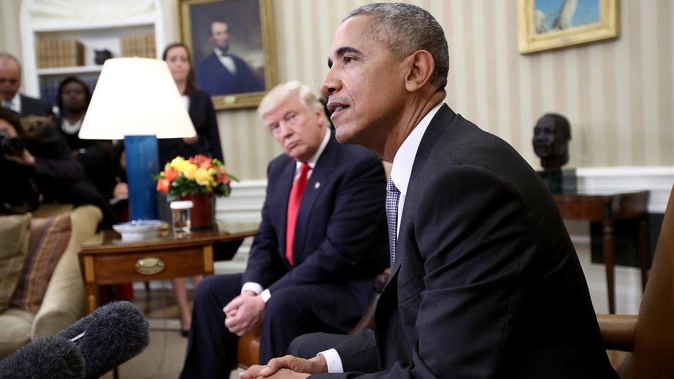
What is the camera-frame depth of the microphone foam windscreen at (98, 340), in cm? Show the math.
Opposite edges: (80, 354), (144, 315)
True size across the view ~ 9.9 cm
Size in pixels = sqrt((144 - 80)**2 + (354 - 315)**2) = 75 px
Focal length ~ 650 px
Distance from the camera = focal length * true size / size in pixels = 650 * 9.9 / 75 = 85.8 cm
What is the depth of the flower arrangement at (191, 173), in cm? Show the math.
Opposite edges: (155, 178), (236, 178)
True size across the view ~ 38.9 cm
Size in pixels = 236 - 155 = 81 px
Distance from the camera = focal length * true size / size in pixels = 650 * 38.9 / 81 = 312.2 cm
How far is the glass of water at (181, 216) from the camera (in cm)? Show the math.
Opposite edges: (181, 200), (181, 236)
True size across the view ~ 17.5 cm
Size in pixels = 236 - 200 = 36 px
Distance from the camera = focal length * true size / size in pixels = 650 * 17.5 / 36 = 316.0 cm
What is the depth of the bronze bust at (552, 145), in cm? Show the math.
Opposite edges: (551, 112), (551, 170)
True size across the view ~ 35.7 cm
Size in pixels = 170 - 112 = 58 px
Distance from the camera = focal length * true size / size in pixels = 650 * 35.7 / 58 = 400.1 cm
